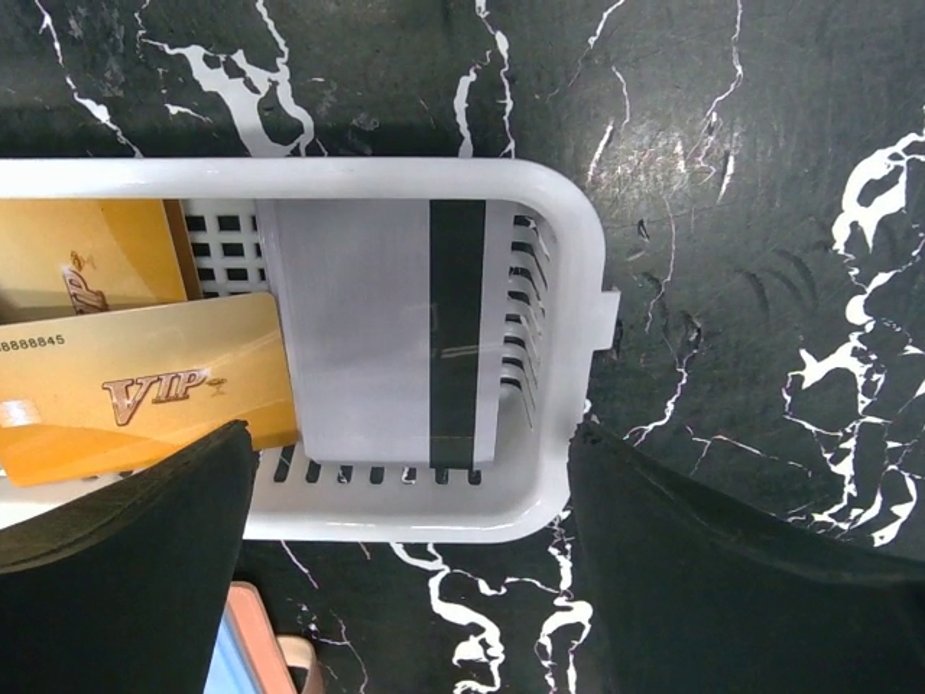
(1) If this photo were rotated 180 degrees, would the thin credit card located at (99, 389) end up right of centre?
Solution: yes
(2) Would moving the gripper right in the camera's view bring it closer to the thin credit card located at (99, 389)?
Solution: no
